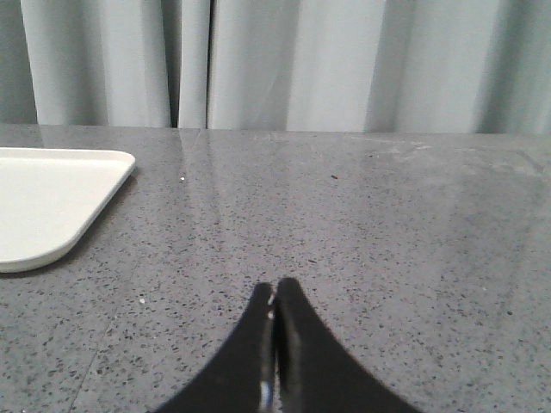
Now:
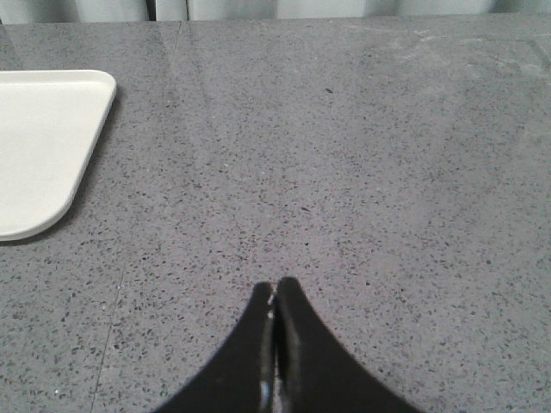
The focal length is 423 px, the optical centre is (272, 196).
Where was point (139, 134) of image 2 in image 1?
[151, 200]
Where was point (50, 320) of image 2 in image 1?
[31, 343]
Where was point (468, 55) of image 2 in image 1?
[463, 159]
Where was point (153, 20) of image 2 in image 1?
[175, 127]
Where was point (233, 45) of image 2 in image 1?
[246, 145]
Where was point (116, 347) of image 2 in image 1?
[99, 372]
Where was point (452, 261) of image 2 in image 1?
[470, 310]
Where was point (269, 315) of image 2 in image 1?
on the gripper
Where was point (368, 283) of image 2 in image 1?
[381, 326]
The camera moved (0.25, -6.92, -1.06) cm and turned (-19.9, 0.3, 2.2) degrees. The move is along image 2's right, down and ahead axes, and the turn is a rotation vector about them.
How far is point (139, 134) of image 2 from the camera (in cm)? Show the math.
Same point in image 1: (151, 200)
Lens distortion: small
With the camera's turn undone = (151, 200) rotated by (19.9, -0.3, -2.2) degrees = (139, 52)
Shift in y = 52 - 134 = -82 px
Pixels from centre = 52 - 196 = -144 px
Depth = (focal length * move down - pixels from centre * move ahead) / shift = (423 * (-6.92) - (-144) * (-1.06)) / (-82) = (-2927.16 - 152.64) / (-82) = -3079.8 / (-82) = 37.6 cm
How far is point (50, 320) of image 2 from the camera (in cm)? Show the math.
Same point in image 1: (31, 343)
Lens distortion: small
With the camera's turn undone = (31, 343) rotated by (19.9, -0.3, -2.2) degrees = (45, 199)
Shift in y = 199 - 320 = -121 px
Pixels from centre = 199 - 196 = 3 px
Depth = (focal length * move down - pixels from centre * move ahead) / shift = (423 * (-6.92) - 3 * (-1.06)) / (-121) = (-2927.16 - (-3.18)) / (-121) = -2923.98 / (-121) = 24.2 cm
